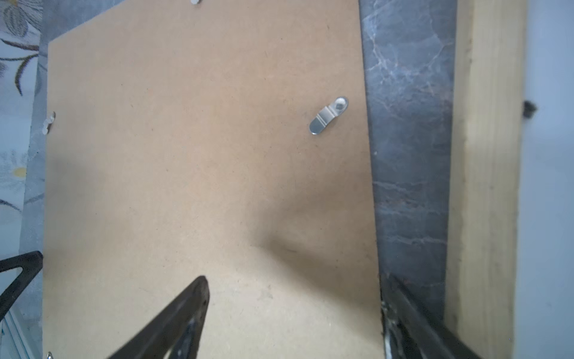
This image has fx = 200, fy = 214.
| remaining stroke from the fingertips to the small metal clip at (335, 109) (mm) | 38 |
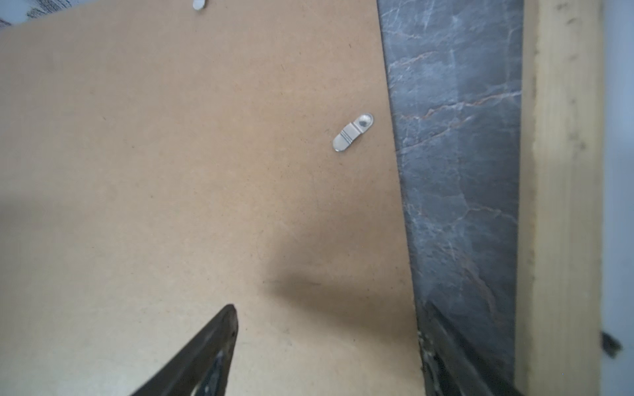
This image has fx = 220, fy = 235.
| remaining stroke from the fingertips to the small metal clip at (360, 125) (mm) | 53 |
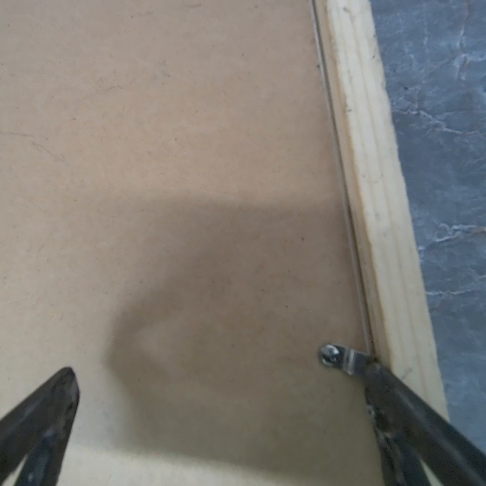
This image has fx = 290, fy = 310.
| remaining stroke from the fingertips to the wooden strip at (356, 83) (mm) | 49 |
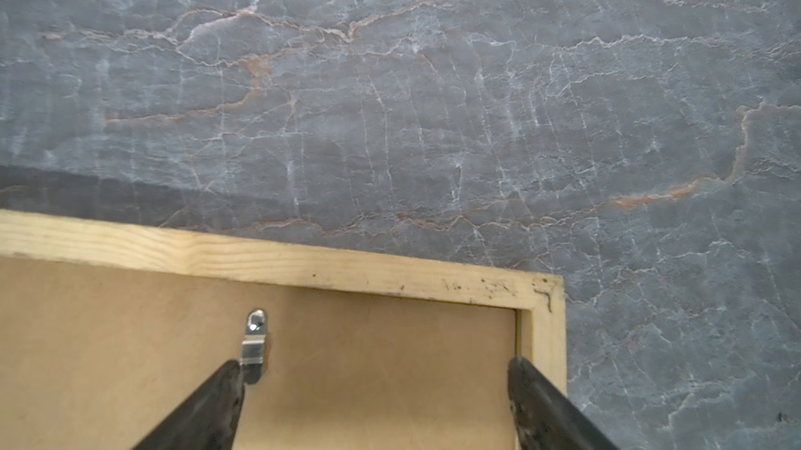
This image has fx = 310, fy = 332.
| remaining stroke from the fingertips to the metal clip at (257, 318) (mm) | 26 |
